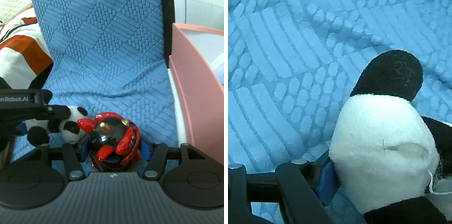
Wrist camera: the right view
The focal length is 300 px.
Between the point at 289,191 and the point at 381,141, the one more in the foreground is the point at 289,191.
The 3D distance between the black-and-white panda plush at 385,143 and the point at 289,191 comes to 4.6 centimetres.
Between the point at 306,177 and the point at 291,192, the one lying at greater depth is the point at 306,177.
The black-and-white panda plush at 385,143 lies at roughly 11.8 centimetres from the camera.
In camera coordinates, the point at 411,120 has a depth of 12.4 centimetres.
